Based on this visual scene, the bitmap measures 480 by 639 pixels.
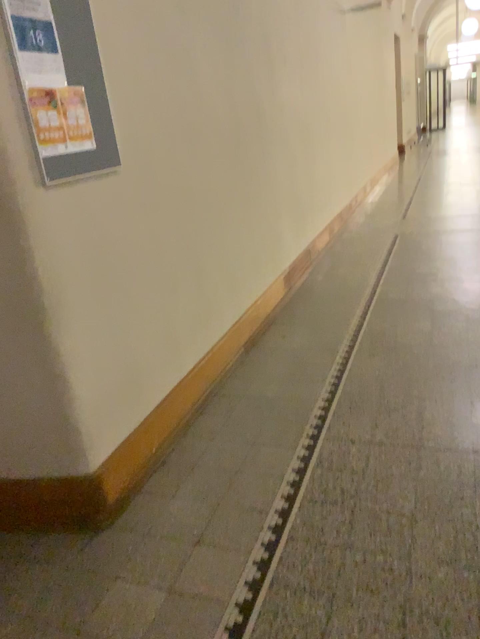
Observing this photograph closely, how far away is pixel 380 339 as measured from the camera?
3.33m

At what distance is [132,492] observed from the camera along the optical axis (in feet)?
7.05

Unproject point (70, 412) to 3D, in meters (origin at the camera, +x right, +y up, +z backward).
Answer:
(-0.59, -0.35, -1.85)

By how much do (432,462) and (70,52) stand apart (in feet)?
6.66

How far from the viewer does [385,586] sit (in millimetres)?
1598

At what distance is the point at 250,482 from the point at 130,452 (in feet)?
1.64

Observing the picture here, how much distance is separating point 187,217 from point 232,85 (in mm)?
1055

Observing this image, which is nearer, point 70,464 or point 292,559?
point 292,559

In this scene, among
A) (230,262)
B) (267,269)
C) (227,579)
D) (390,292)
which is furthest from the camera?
(390,292)

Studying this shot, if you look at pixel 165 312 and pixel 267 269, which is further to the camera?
pixel 267 269

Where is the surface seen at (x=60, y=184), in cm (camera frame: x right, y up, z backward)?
(-59, 43, -176)

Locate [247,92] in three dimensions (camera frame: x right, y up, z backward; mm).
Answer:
(56, 1422, -3414)

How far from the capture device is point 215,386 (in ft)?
9.73

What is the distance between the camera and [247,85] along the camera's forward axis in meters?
3.41

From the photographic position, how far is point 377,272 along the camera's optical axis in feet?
15.3

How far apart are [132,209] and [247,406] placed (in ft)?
3.87

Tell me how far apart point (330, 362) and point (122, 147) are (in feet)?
5.59

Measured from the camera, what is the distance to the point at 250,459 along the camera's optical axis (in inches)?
90.6

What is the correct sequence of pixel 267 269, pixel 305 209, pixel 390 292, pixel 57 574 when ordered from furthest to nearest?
pixel 305 209 > pixel 390 292 > pixel 267 269 > pixel 57 574

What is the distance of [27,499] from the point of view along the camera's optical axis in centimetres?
197

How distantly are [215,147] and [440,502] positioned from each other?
2111 mm

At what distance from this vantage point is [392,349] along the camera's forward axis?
3.17 m
